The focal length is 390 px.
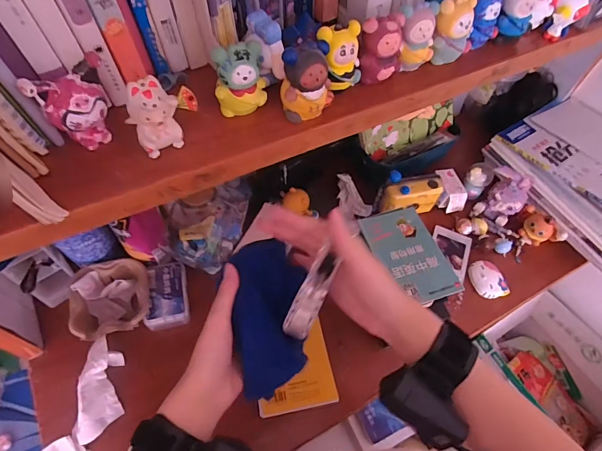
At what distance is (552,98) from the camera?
784 millimetres

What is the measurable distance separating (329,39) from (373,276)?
7.64 inches

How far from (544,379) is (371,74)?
106.3cm

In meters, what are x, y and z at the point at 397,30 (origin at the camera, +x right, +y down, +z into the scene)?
(0.077, -0.156, 0.309)

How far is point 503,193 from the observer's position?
67.5 cm

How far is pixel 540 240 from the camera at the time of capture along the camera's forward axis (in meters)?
0.667

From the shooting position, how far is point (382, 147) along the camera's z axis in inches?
27.65

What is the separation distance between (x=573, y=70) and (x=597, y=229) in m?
0.331

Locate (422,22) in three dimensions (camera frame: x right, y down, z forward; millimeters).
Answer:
(101, -169, 323)

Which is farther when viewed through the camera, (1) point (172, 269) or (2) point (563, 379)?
(2) point (563, 379)

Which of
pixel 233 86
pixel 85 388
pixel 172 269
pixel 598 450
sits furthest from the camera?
pixel 598 450

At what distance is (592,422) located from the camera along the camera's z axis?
3.319ft

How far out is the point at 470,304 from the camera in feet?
2.065

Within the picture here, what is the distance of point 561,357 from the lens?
1056 mm

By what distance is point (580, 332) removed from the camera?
3.210 ft

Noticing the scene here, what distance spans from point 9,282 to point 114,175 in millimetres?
363

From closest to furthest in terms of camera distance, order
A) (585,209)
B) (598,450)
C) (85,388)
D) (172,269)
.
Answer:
(85,388) → (172,269) → (585,209) → (598,450)

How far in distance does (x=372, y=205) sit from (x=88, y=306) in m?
0.483

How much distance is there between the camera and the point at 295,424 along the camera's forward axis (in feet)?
1.663

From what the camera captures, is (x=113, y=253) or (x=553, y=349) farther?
(x=553, y=349)

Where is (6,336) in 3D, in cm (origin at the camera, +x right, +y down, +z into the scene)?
(-36.2, 13.7, 47.7)

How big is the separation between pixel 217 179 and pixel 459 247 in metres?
0.511

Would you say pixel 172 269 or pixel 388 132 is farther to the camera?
pixel 388 132
